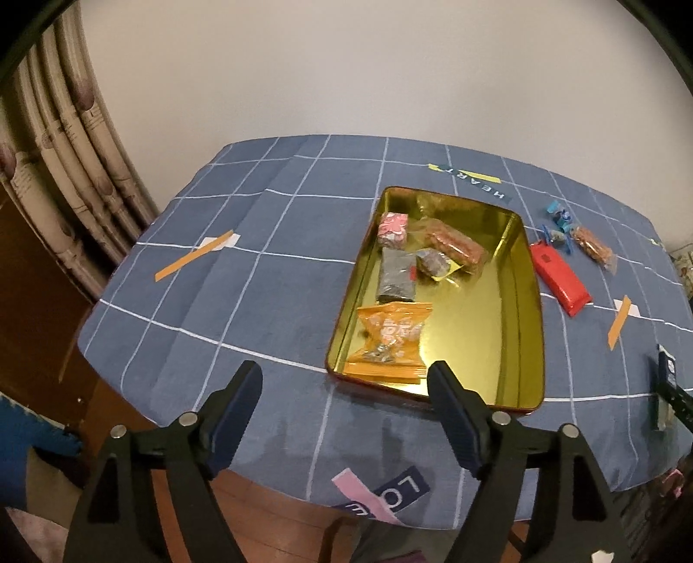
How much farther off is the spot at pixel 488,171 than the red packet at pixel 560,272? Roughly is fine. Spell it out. Fifteen centimetres
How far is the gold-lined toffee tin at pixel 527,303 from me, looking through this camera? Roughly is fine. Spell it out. Twenty-two centimetres
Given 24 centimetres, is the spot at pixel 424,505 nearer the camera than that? Yes
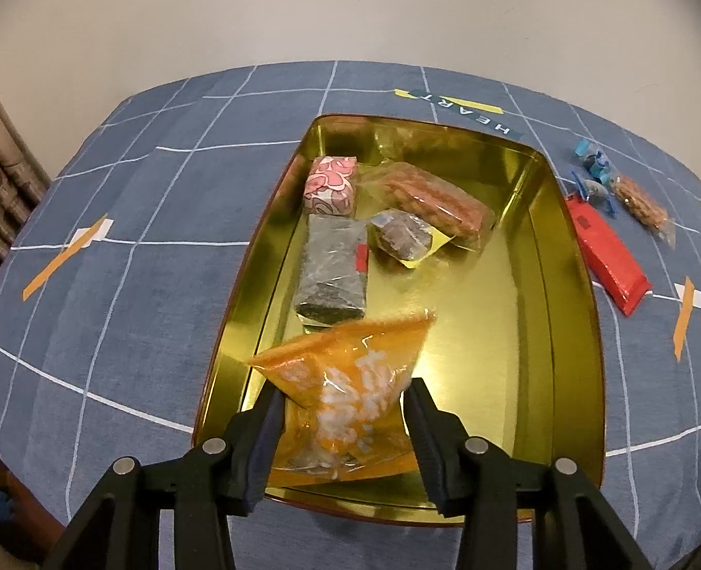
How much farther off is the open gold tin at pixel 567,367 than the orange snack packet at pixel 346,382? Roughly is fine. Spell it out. Four centimetres
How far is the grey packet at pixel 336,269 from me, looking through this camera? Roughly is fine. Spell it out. Sixteen centimetres
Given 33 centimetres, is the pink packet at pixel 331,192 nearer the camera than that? Yes
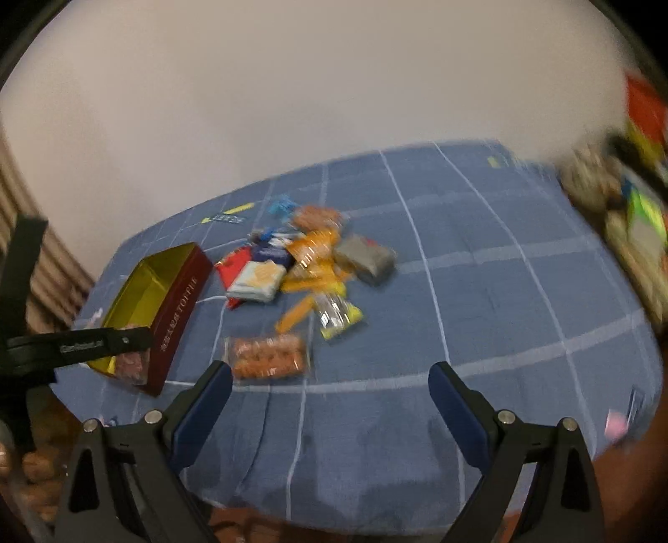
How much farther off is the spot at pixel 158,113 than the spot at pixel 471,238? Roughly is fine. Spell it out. Fourteen centimetres
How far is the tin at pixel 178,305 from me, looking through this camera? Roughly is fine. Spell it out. Thirty centimetres
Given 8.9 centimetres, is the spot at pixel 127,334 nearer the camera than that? No
